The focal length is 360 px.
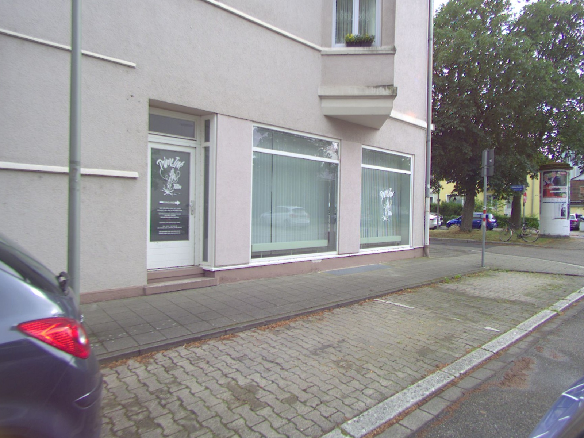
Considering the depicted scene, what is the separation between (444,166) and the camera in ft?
75.0

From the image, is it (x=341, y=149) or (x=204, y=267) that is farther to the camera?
(x=341, y=149)

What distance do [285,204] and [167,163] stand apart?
9.03ft

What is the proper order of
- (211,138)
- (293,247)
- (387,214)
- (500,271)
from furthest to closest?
1. (387,214)
2. (500,271)
3. (293,247)
4. (211,138)

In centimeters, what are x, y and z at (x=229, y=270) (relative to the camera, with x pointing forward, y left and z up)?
(659, 115, -90)

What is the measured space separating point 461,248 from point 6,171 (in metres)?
14.8

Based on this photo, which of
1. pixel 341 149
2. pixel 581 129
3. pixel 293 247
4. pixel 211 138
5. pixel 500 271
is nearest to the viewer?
pixel 211 138

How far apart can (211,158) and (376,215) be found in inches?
215

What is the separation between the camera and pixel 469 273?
8645 mm

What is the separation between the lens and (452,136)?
18240 mm

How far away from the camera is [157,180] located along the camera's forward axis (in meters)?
6.08

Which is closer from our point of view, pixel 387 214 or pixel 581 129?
pixel 387 214

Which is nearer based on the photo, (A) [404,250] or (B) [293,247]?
(B) [293,247]

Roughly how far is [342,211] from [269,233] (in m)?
2.02

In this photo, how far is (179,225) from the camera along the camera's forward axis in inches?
254

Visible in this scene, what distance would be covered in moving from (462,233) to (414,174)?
12.7 metres

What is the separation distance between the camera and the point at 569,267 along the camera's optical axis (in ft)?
32.2

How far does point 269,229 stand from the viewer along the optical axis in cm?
766

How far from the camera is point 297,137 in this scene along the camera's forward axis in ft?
26.7

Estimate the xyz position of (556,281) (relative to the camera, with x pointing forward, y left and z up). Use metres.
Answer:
(8.06, -5.76, -1.31)

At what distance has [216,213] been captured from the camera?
6436mm

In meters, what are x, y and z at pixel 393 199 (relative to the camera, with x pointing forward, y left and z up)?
(10.75, -2.98, 0.55)

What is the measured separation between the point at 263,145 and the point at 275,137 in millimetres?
410
